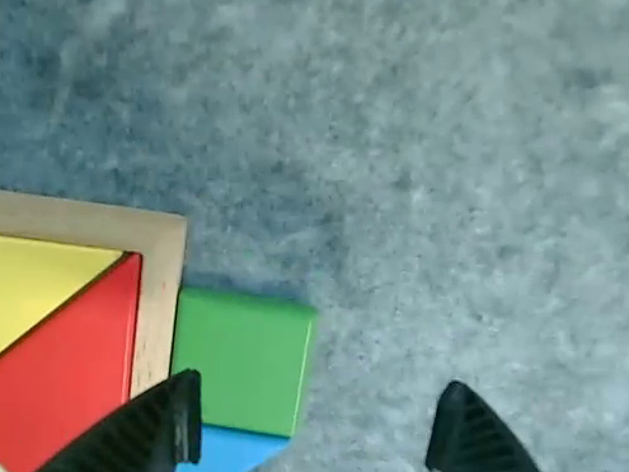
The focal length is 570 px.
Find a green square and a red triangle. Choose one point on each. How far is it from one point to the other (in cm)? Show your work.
Green square: at (245, 344), depth ≈ 14.6 cm
Red triangle: at (65, 374), depth ≈ 15.1 cm
Offset across the image ≈ 4.8 cm
Depth offset = 15.1 - 14.6 = 0.5 cm
Straight-line distance = √(offset across the image² + depth offset²) = √(4.8² + 0.5²) = 4.8 cm
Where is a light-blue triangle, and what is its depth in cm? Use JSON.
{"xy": [231, 452], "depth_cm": 15.5}
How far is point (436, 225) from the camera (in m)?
0.146
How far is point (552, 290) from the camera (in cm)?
15.0
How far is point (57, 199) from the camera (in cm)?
14.5
